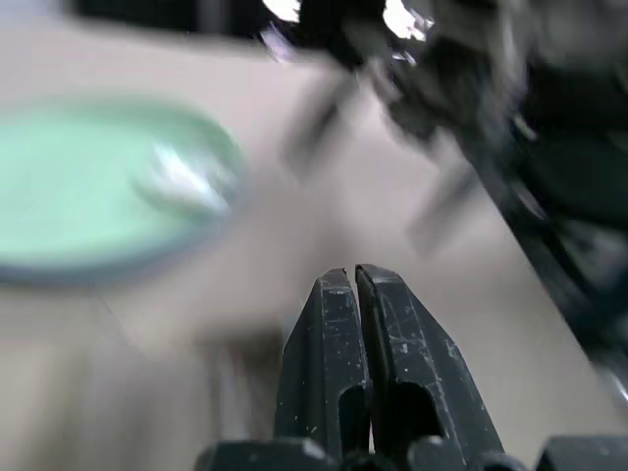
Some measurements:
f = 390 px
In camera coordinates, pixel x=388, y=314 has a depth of 7 cm.
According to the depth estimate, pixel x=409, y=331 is 7 cm from the camera.
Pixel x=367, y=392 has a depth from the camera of 6 cm.
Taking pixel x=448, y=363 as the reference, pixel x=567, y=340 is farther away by 17 cm.
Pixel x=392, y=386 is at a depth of 6 cm.
